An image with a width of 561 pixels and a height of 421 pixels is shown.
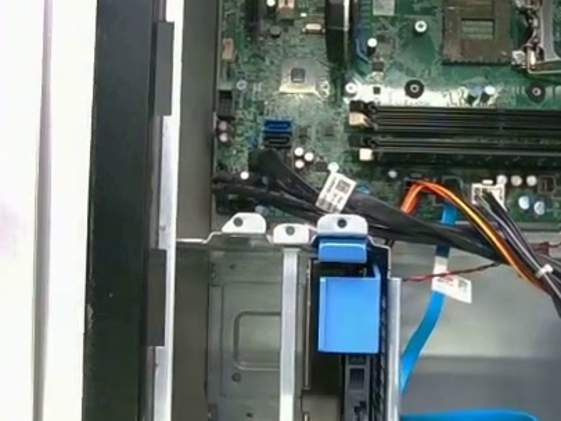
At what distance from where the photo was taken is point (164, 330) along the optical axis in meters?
0.18

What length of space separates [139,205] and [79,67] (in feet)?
0.76

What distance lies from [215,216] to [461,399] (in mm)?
192

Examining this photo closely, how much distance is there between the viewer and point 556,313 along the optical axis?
33.0 cm

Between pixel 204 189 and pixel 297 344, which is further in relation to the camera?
pixel 204 189

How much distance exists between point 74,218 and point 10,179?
4.9cm

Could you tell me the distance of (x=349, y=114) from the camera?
1.102 feet

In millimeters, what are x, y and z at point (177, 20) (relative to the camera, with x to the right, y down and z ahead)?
(-34, -64, 193)

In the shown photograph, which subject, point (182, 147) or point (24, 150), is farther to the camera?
point (24, 150)

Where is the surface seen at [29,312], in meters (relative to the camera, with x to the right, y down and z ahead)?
(-0.160, 0.066, 0.364)

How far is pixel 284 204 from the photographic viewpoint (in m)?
0.28

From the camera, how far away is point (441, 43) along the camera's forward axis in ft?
1.10

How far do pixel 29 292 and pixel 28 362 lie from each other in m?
0.04

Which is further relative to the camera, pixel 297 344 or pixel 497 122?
pixel 497 122

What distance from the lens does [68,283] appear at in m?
0.36

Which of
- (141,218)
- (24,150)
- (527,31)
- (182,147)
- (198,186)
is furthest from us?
(24,150)

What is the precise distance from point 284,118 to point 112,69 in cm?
16.4

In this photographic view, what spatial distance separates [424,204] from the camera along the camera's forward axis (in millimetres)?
317

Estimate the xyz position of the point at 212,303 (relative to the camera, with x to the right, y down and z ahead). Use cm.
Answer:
(-4.2, 5.9, 34.8)

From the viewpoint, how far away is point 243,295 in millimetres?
347

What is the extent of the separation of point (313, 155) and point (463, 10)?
129mm

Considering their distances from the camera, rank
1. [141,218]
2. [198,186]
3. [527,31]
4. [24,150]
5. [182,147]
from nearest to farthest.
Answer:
1. [141,218]
2. [182,147]
3. [198,186]
4. [527,31]
5. [24,150]

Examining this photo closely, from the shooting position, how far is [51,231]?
1.207ft
